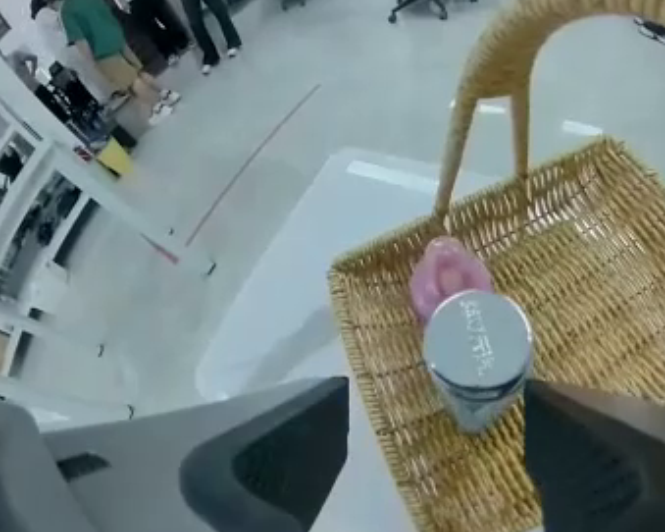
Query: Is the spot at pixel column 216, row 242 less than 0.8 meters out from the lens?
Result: No.
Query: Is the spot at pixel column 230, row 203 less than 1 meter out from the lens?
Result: No.
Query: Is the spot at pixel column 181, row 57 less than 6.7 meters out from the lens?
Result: Yes.
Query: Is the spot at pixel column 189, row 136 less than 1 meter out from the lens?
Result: No.
